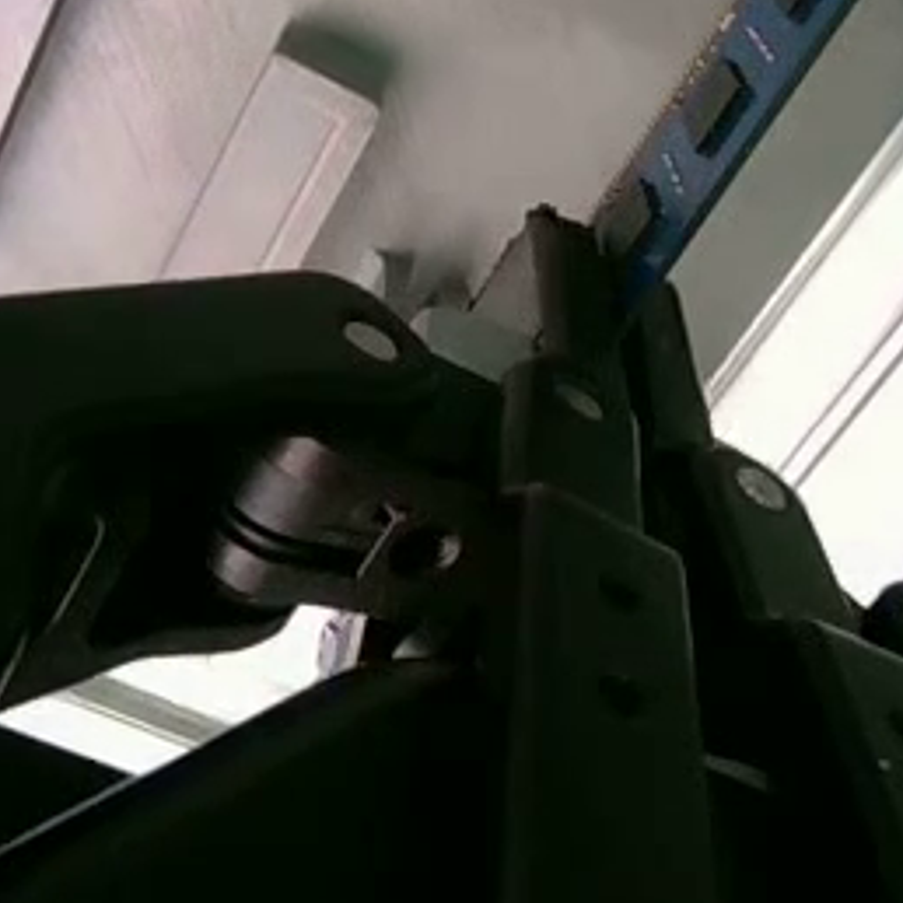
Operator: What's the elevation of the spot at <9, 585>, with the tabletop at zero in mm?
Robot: 144 millimeters
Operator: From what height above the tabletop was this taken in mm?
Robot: 206 millimeters
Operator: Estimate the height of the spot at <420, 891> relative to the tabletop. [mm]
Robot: 155 millimeters
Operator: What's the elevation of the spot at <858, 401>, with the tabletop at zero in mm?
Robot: 0 millimeters
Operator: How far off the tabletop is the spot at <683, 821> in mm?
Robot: 151 millimeters
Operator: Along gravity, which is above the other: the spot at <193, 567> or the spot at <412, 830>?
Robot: the spot at <412, 830>
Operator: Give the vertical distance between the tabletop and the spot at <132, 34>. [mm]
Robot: 0 millimeters
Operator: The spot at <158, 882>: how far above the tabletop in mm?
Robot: 159 millimeters
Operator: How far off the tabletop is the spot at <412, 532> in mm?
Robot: 114 millimeters
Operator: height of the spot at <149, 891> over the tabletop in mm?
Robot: 159 millimeters
